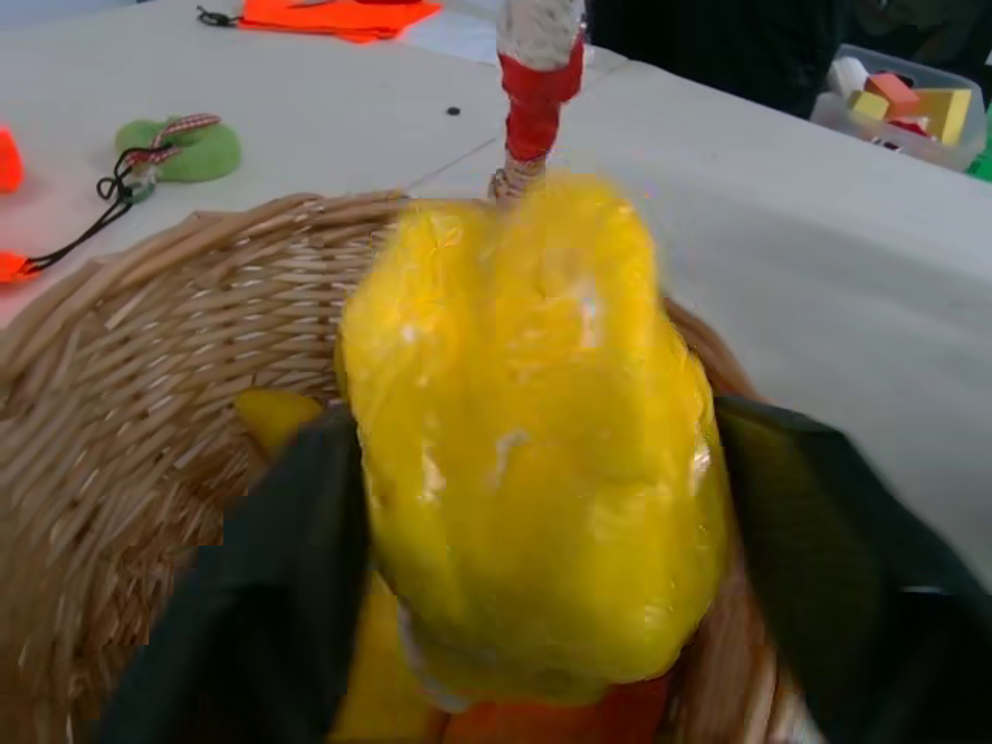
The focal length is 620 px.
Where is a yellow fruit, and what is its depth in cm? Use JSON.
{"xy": [529, 450], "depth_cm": 7.1}
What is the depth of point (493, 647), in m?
0.076
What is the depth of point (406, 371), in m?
0.077
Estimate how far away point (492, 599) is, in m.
0.073
